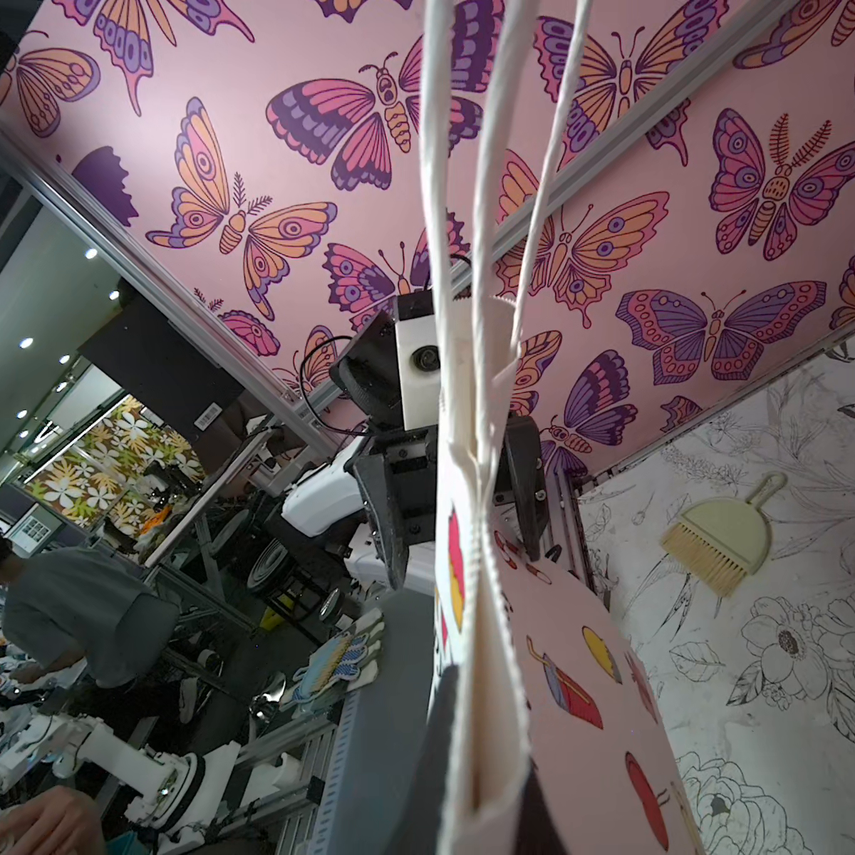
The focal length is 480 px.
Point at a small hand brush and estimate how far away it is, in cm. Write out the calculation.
Position in the image: (717, 539)
Endpoints: (692, 572), (777, 472)
Apparent span = √((777 - 692)² + (572 - 472)²) = 131 px
Actual span ≈ 15.8 cm
Depth = focal length × actual span / apparent span = 480 × 15.8 / 131 = 57.9 cm
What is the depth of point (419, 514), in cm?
32.1
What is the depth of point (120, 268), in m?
0.71
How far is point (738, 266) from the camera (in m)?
0.70
